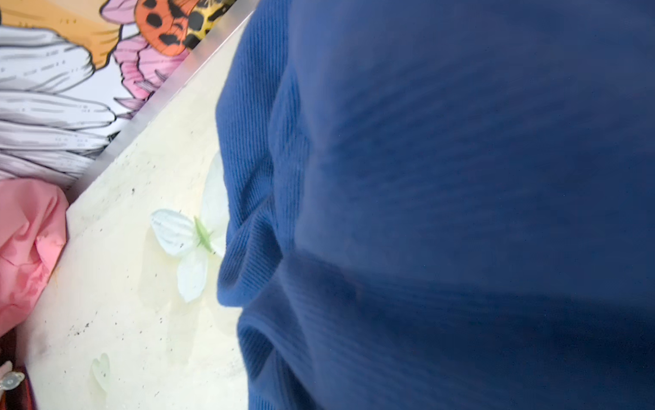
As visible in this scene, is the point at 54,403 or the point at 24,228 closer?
the point at 24,228

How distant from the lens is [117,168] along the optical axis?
0.917 ft

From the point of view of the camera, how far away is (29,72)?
22.9 centimetres

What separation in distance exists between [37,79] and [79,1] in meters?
0.08

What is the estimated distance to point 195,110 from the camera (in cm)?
23.3

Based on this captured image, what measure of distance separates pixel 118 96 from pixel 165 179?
10.4cm

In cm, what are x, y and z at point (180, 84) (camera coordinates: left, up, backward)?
(13.0, 9.8, -25.6)

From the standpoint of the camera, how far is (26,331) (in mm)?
354

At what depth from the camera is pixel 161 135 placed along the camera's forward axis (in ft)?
0.82

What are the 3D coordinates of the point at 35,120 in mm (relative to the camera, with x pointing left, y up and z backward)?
(269, 72, -265)

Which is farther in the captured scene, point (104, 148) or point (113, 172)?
point (104, 148)

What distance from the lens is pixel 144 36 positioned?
241 mm

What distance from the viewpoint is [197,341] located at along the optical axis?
0.704ft

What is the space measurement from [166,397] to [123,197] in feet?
0.56

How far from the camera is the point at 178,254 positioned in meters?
0.23

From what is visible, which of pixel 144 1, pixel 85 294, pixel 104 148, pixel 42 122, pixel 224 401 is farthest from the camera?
pixel 104 148

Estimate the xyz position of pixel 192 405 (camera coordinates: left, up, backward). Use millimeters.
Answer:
(104, -145, -212)

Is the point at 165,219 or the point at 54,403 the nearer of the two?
the point at 165,219

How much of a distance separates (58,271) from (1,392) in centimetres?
14.7

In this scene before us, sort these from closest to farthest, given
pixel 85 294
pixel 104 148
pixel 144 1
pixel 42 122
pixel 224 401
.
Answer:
pixel 224 401, pixel 144 1, pixel 42 122, pixel 85 294, pixel 104 148

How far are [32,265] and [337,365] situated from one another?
416 mm

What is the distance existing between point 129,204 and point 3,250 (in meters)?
0.14

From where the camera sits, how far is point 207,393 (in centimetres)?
20.6
